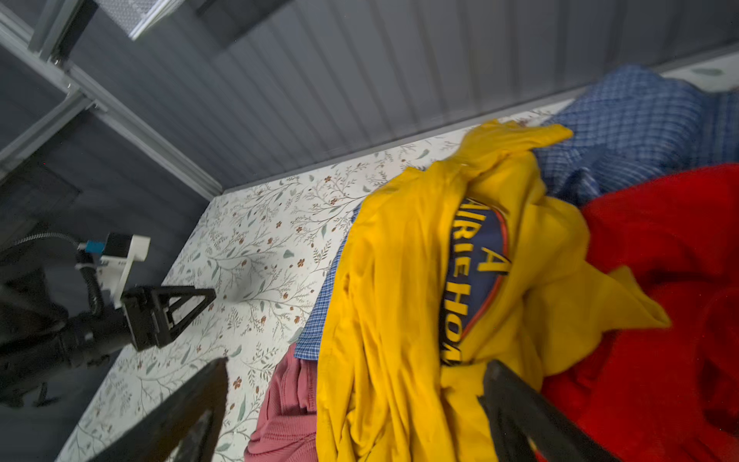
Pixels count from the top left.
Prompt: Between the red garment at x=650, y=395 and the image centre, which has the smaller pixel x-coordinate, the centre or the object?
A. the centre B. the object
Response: A

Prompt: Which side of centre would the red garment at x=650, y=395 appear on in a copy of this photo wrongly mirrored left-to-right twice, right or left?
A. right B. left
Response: A

